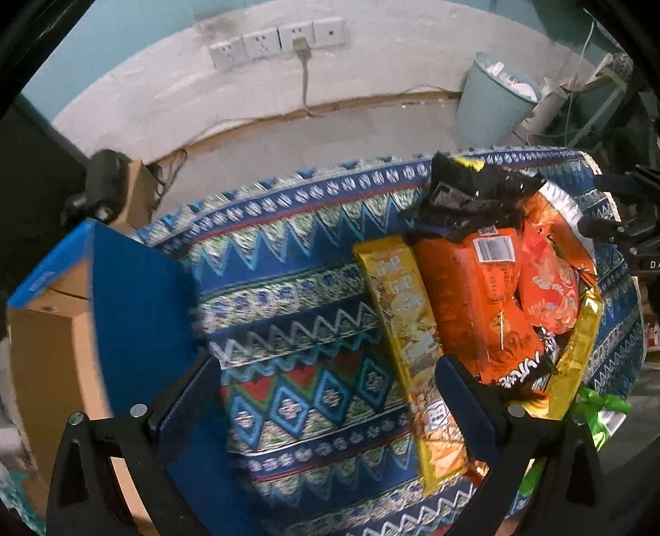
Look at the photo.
Q1. Compute the norm of the vector from the spot at column 401, row 237 to the spot at column 376, row 364.
[A] 10.3 centimetres
[B] 5.2 centimetres
A1. A

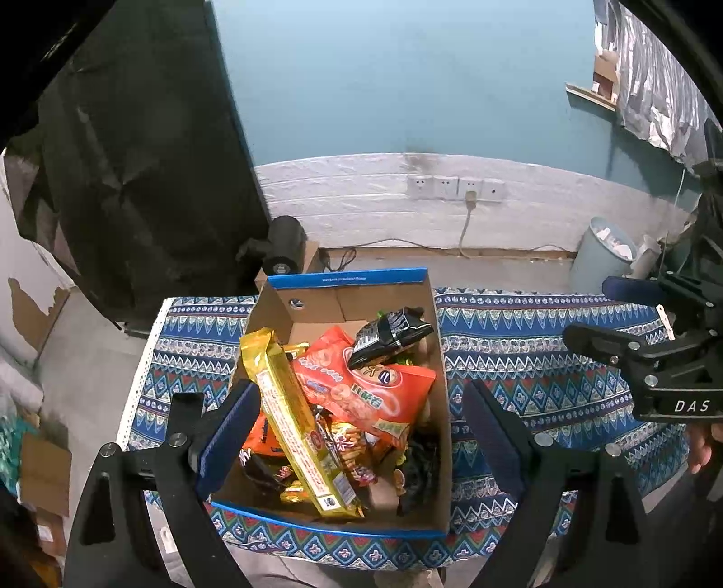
Q2. Compute the norm of the vector from the spot at column 496, row 163 to the spot at column 573, row 397.
[A] 35.6 centimetres
[B] 73.2 centimetres
[C] 17.3 centimetres
A2. B

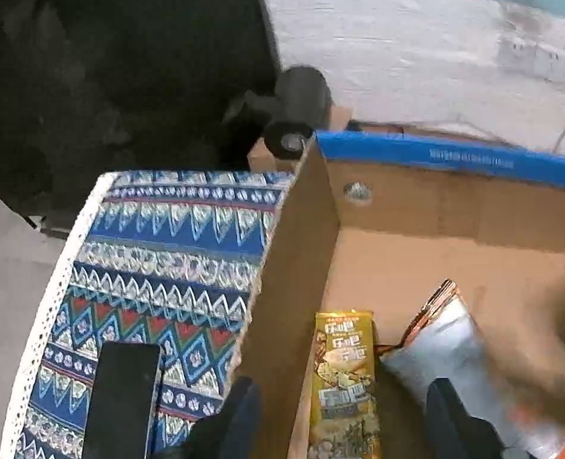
Q3. Compute the norm of the vector from the spot at column 489, row 403 to the spot at column 63, row 134.
[A] 57.7 centimetres
[B] 98.6 centimetres
A3. A

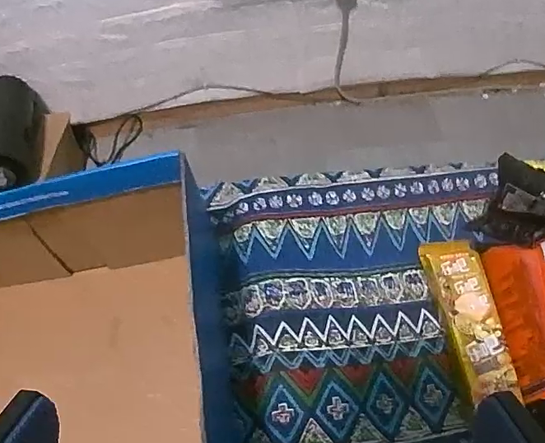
Q4. Compute the norm of the vector from the spot at column 518, row 111 to the spot at column 202, row 401.
[A] 100.8 centimetres
[B] 57.8 centimetres
[C] 19.0 centimetres
[D] 33.1 centimetres
A4. A

